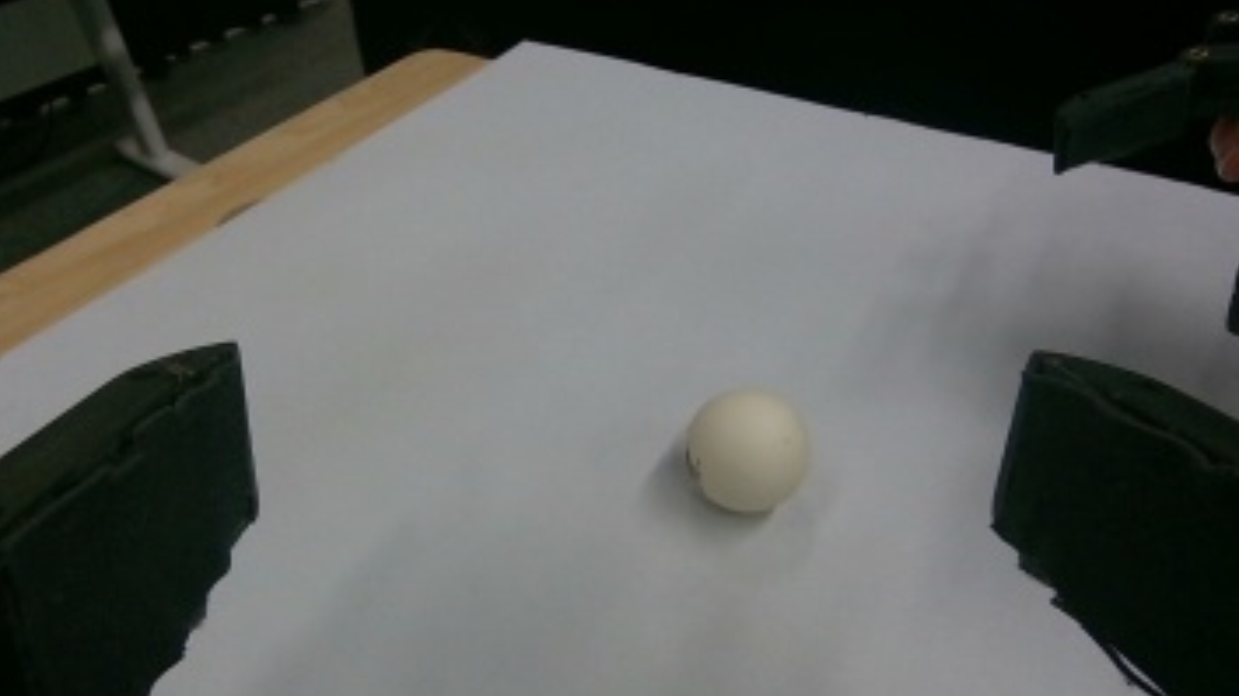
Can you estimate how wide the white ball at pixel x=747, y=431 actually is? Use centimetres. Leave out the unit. 3.7
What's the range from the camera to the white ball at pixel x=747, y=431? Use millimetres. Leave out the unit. 234
